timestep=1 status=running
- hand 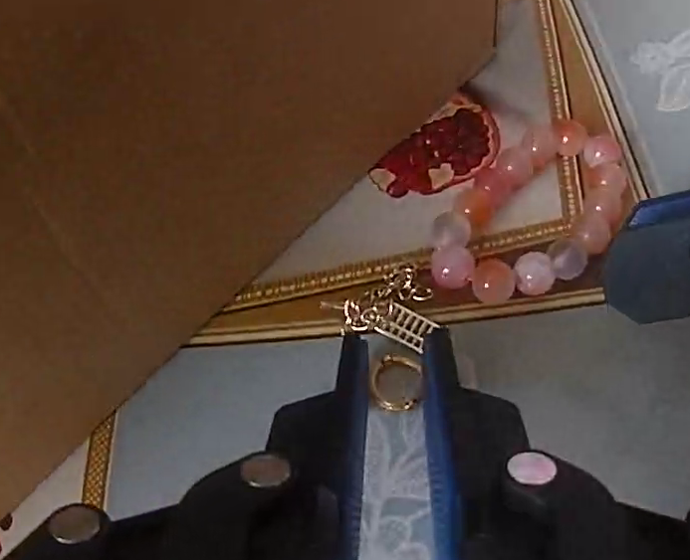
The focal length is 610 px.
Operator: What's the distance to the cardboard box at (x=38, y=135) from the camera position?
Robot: Around 8.1 cm
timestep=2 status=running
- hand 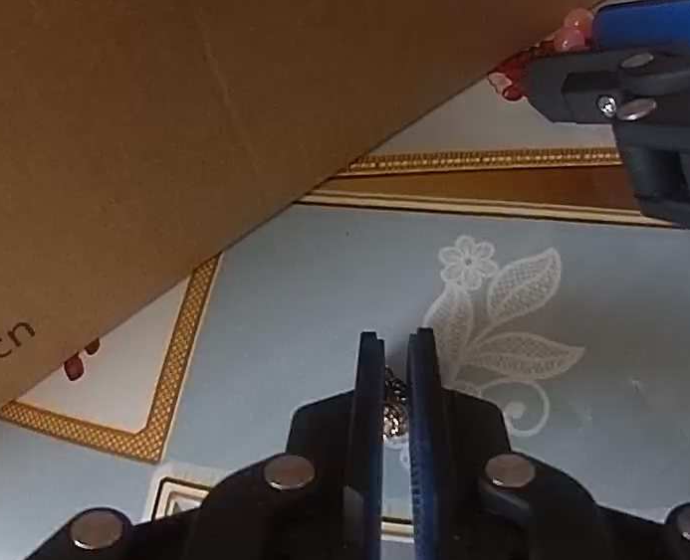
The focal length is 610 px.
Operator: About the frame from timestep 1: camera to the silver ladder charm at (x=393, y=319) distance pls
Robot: Around 13.6 cm
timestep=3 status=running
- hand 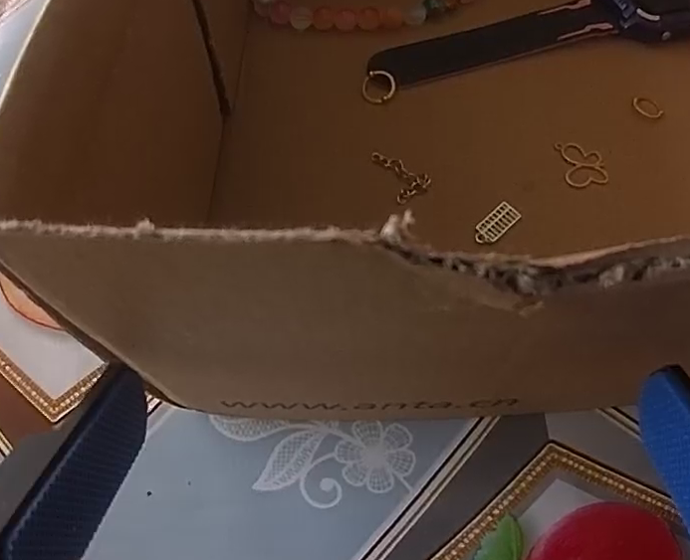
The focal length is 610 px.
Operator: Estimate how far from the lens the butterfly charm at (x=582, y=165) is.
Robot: Around 19.8 cm
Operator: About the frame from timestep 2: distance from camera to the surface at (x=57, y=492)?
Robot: Around 12.6 cm
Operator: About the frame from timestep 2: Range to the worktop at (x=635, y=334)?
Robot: Around 12.4 cm
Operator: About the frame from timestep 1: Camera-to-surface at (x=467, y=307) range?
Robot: Around 13.6 cm
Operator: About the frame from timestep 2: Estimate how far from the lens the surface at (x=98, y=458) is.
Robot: Around 12.8 cm
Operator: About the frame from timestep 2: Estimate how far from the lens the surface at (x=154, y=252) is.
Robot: Around 13.2 cm
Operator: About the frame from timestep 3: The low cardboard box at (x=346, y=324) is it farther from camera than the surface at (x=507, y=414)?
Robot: No
